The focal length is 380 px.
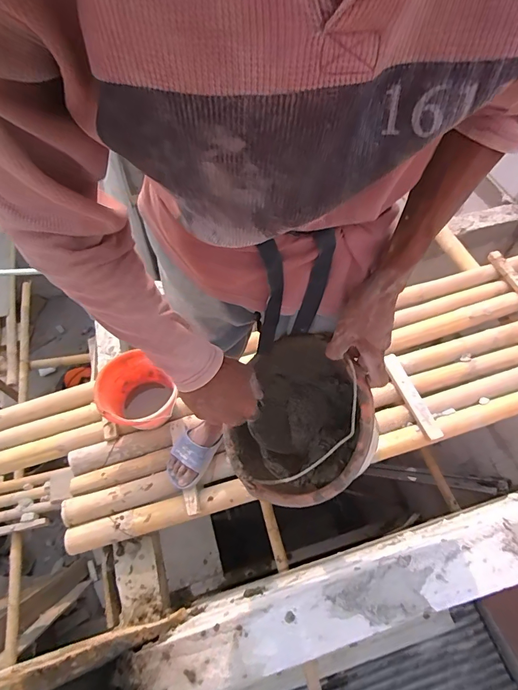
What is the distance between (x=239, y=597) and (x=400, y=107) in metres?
1.144

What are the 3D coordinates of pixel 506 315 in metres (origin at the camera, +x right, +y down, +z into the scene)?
(0.901, -0.107, 1.384)

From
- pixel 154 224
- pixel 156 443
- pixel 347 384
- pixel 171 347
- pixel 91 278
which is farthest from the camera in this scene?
pixel 156 443

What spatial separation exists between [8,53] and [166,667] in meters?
0.667

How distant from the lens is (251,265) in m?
0.449

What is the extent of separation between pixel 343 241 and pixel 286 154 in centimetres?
25.7

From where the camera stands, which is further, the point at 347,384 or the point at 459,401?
the point at 459,401

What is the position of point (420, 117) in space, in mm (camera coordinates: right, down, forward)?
(82, -116, 194)

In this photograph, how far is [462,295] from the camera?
149.4 centimetres

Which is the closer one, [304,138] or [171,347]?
[304,138]

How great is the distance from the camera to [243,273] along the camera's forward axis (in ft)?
1.520

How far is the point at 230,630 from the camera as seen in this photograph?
527 mm

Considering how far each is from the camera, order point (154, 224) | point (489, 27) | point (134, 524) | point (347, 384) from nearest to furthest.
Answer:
point (489, 27) < point (154, 224) < point (347, 384) < point (134, 524)

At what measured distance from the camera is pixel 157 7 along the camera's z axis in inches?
5.74

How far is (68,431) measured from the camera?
3.929 feet

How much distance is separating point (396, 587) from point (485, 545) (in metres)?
0.146

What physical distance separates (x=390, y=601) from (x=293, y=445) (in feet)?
0.812

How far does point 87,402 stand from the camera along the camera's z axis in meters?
1.288

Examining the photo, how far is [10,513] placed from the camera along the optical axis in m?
2.117

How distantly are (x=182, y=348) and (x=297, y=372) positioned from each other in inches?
10.34

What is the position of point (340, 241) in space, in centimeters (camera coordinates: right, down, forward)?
(9.5, -12.0, 44.3)

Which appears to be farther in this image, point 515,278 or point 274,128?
point 515,278

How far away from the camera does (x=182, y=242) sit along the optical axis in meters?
0.470
